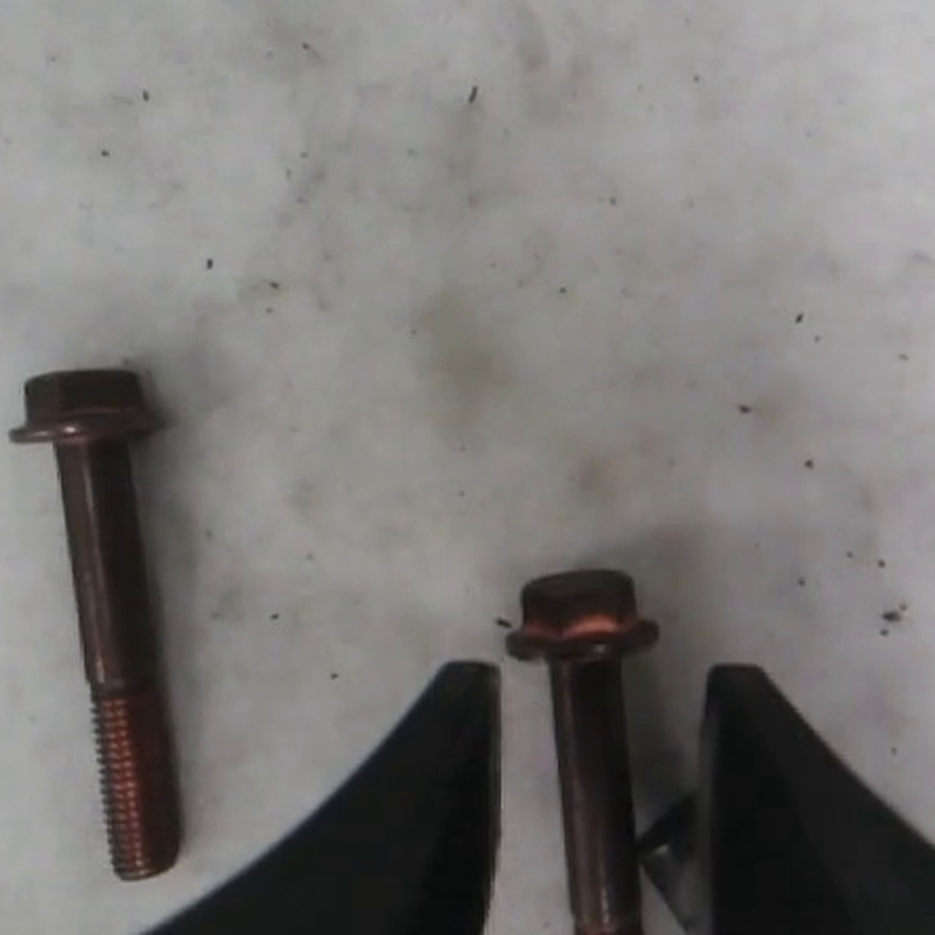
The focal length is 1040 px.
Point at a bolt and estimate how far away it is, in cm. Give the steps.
Position in the image: (85, 411)
Edge pixels: (70, 371), (180, 838)
Size in the image = √((180 − 70)² + (838 − 371)²) = 480 px
Physical size ≈ 6.9 cm
Depth = focal length × physical size ÷ size in the image = 1040 × 6.9 ÷ 480 = 14.9 cm
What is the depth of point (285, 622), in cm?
15.5
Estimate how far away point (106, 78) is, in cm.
16.3
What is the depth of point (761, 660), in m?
0.143
